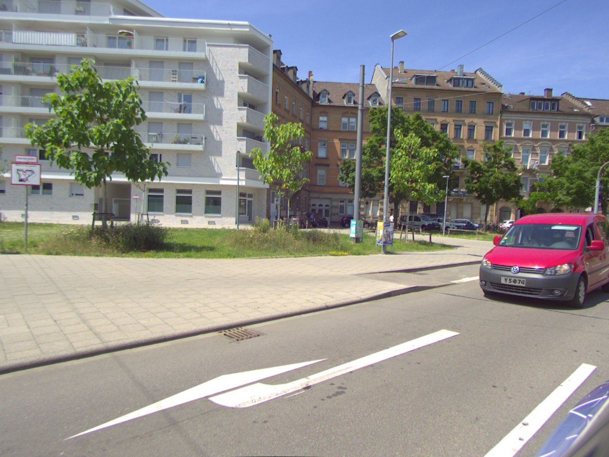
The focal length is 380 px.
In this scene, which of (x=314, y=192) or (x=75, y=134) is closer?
(x=75, y=134)

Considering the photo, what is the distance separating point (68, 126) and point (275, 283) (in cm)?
825

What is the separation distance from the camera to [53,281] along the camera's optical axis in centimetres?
668

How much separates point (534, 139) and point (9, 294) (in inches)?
2461

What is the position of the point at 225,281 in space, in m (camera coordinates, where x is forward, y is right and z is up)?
(7.71, -1.63, -1.06)

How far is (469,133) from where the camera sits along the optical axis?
53.9 m

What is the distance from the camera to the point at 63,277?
7.11 metres

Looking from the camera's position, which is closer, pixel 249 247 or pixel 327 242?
pixel 249 247

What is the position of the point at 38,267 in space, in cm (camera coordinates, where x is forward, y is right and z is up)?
(778, -575, -82)

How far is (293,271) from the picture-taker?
960cm

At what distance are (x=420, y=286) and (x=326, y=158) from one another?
4373 cm

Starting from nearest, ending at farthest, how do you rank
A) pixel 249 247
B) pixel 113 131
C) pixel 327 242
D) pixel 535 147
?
pixel 113 131 < pixel 249 247 < pixel 327 242 < pixel 535 147

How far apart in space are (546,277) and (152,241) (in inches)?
433

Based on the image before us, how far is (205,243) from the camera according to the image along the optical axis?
15089 millimetres

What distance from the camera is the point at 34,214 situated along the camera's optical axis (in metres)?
34.2

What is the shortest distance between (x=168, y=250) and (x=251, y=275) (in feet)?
17.0

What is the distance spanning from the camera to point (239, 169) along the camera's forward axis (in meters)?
35.4

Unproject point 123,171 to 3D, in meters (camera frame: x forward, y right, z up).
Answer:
(12.57, -6.23, 1.90)

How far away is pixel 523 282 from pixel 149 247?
10.8 metres

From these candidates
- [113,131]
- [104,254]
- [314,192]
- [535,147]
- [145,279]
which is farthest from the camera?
[535,147]

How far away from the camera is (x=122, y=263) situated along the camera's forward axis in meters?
9.05

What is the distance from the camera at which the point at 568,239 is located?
8880mm

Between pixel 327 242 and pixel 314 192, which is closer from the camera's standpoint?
pixel 327 242
